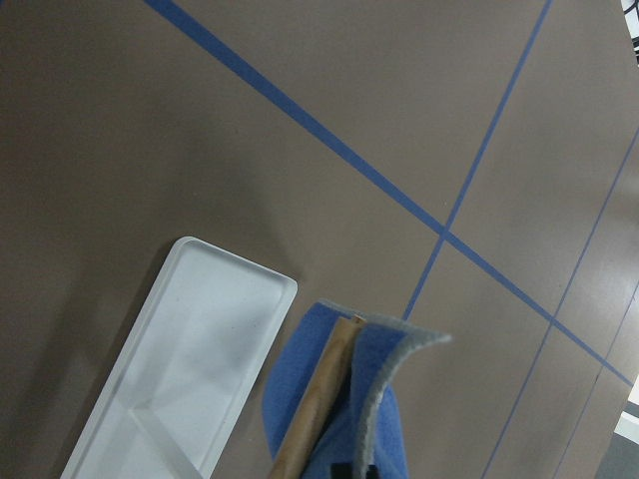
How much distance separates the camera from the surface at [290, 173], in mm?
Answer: 336 mm
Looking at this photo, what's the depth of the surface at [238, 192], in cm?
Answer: 31.2 cm
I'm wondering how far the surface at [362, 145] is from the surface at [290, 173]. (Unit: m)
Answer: 0.075 m
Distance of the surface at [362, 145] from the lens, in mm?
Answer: 376 mm
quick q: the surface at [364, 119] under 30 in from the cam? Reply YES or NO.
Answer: YES
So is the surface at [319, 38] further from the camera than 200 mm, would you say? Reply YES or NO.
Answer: YES
